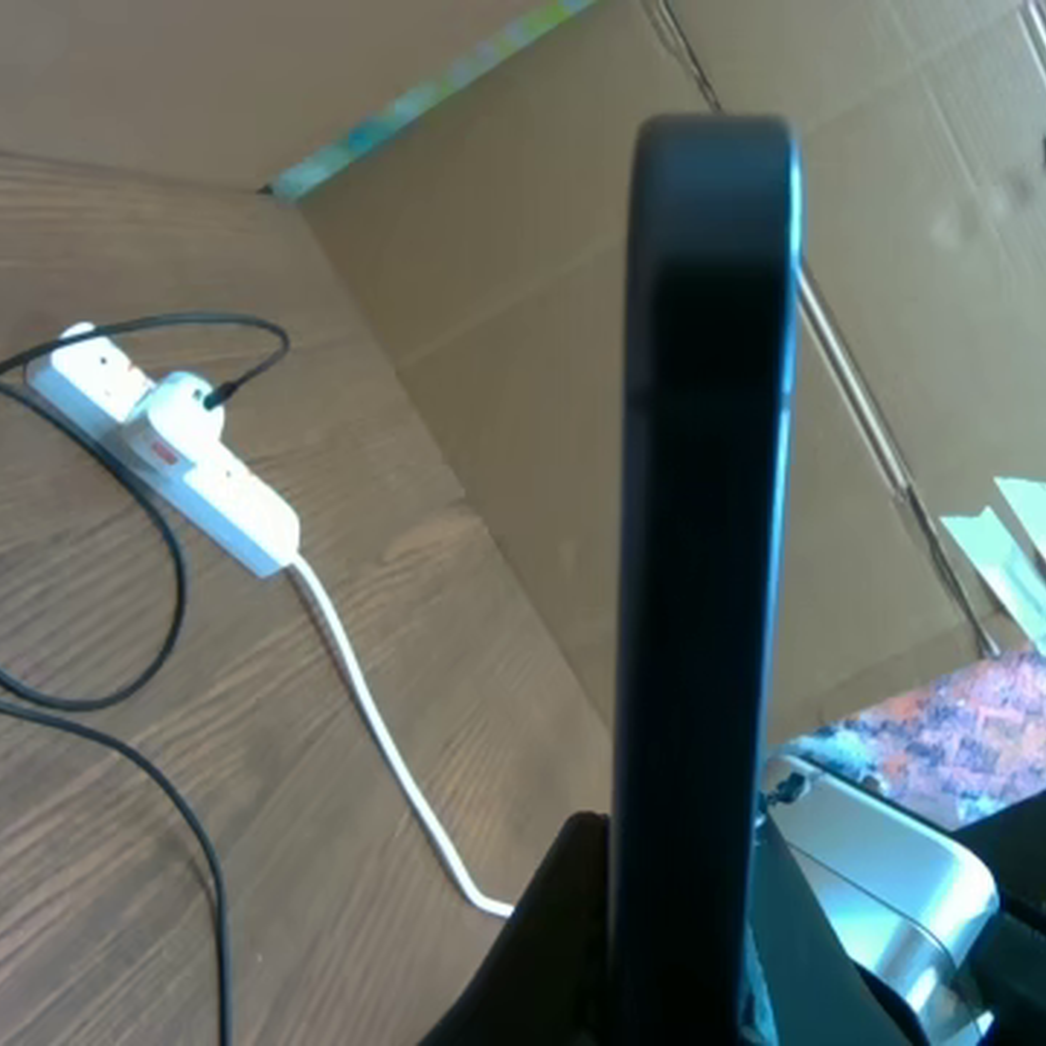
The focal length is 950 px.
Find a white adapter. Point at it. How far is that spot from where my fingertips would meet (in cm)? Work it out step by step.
Where the fingertips would meet: pixel (620, 858), depth ≈ 9.5 cm
White adapter: pixel (146, 419), depth ≈ 57.9 cm
Ahead = object depth - fingertip depth = 57.9 - 9.5 = 48.4 cm
Right of the fingertips ≈ -29.7 cm
Down from the fingertips ≈ -9.8 cm
Distance = √(ahead² + right² + down²) = √(48.4² + (-29.7)² + (-9.8)²) = 57.6 cm
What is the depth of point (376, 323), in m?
1.055
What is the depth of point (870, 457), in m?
1.021
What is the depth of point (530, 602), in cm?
110.2
